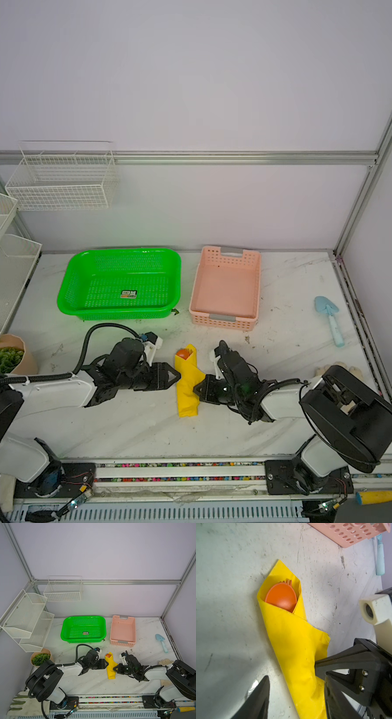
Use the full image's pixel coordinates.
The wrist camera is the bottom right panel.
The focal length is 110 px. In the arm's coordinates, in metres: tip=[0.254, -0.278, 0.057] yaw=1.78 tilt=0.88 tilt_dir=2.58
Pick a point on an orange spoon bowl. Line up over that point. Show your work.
Orange spoon bowl: at (280, 597)
Where the gripper would land: (273, 670)
Offset right in the picture ≈ -0.005 m (as if seen from straight overhead; perspective puts the point's pixel right of the landing spot)
Offset up in the picture ≈ 0.075 m
Picture right, in the arm's axes = (cos(yaw), sin(yaw)) = (cos(1.78), sin(1.78)) = (-0.208, 0.978)
Picture up, in the arm's axes = (-sin(yaw), cos(yaw)) = (-0.978, -0.208)
Move = offset right × picture right + offset up × picture up = -0.005 × (-0.208, 0.978) + 0.075 × (-0.978, -0.208) = (-0.072, -0.020) m
New position = tip + move = (0.254, -0.278) + (-0.072, -0.020) = (0.182, -0.298) m
Length of the move = √((-0.072)² + (-0.020)²) = 0.075 m
Lined up before moving (within 0.02 m)? 0.075 ≥ 0.02, so no
